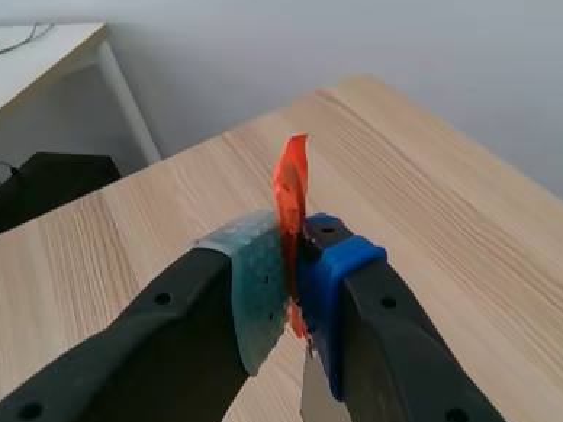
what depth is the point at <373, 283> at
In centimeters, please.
9.5 centimeters

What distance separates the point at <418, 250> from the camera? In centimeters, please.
54.4 centimeters

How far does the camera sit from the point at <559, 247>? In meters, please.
0.504 meters

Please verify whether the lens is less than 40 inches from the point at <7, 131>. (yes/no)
no

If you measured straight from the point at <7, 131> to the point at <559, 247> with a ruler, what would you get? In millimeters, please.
1339 millimeters

